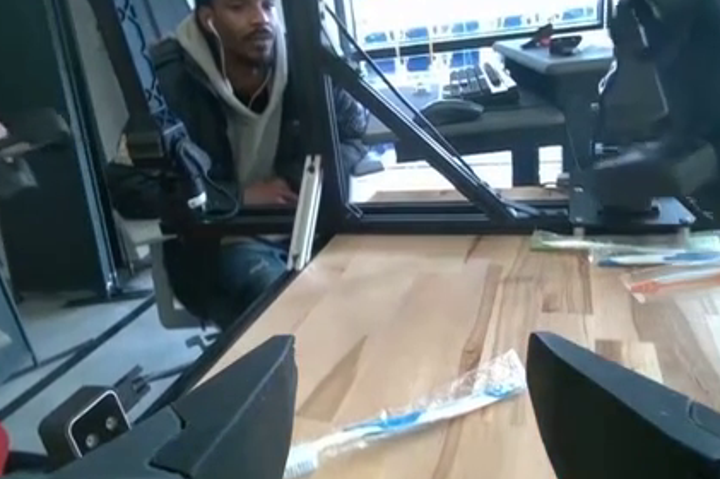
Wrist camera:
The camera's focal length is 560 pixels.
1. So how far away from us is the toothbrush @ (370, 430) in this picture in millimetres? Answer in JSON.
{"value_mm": 384}
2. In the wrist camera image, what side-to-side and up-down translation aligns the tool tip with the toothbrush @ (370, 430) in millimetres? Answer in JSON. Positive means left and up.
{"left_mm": 10, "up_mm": -191}
